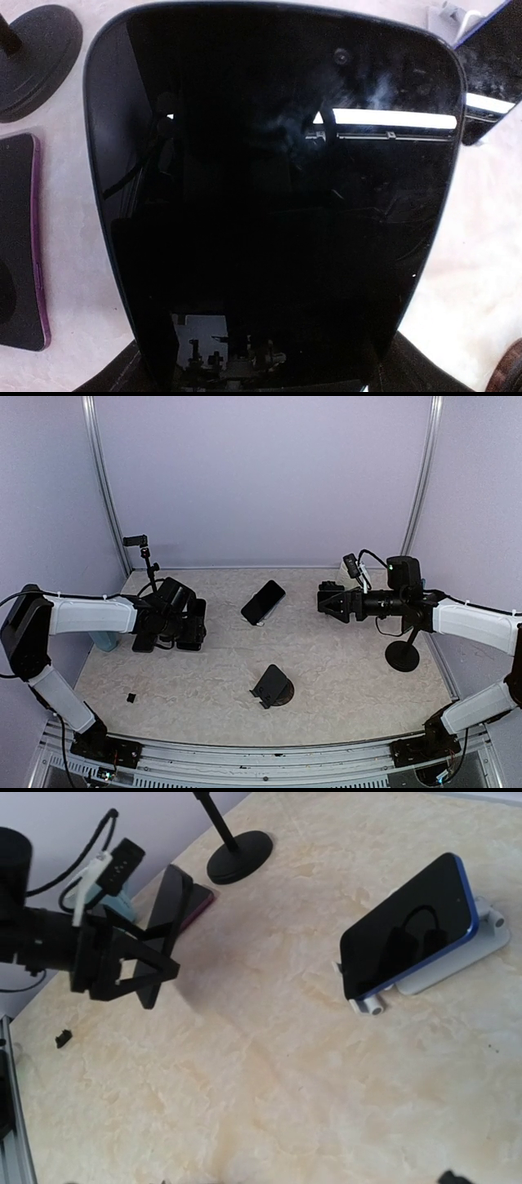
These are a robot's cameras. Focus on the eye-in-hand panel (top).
Operator: In this picture, how far from the camera is the black phone located at (x=269, y=188) in millimetres? Return JSON.
Robot: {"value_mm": 51}
Operator: Estimate the true distance between the purple-edged phone located at (x=18, y=245) and the black phone located at (x=269, y=188). Give it in millimetres. Return JSON.
Robot: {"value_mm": 183}
Operator: Find the distance between the point at (x=62, y=73) and the camera. Give it in millimetres. Return JSON.
Robot: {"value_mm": 163}
Operator: What's the as-the-crow-flies distance from the point at (x=92, y=230) to the point at (x=470, y=252) in millimetres? Return JSON.
Robot: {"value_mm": 263}
Operator: Which lies at the greater depth: the point at (x=323, y=325) or the purple-edged phone located at (x=18, y=245)? Return JSON.
Robot: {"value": "purple-edged phone located at (x=18, y=245)"}
Operator: the point at (x=333, y=364) or the point at (x=470, y=252) nearer to camera
Return JSON.
Robot: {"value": "point at (x=333, y=364)"}
Operator: I'm checking: the point at (x=60, y=210) further than 70 millimeters from the camera? Return JSON.
Robot: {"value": true}
Operator: What distance separates the point at (x=92, y=230) from the camera in millimetres? Return JSON.
Robot: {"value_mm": 154}
